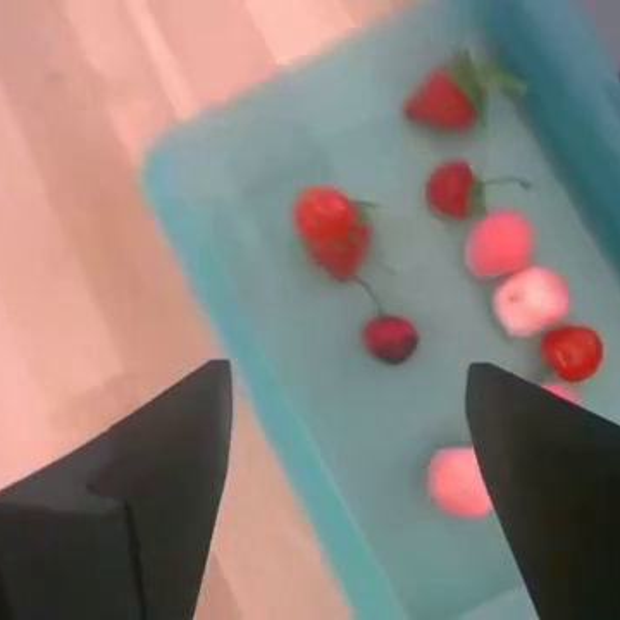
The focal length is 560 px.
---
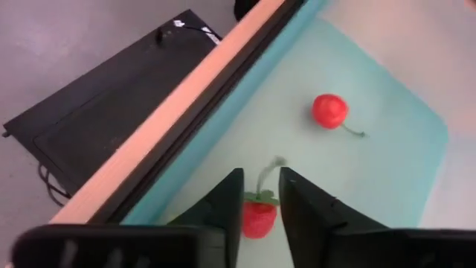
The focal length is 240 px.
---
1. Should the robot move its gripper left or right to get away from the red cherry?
left
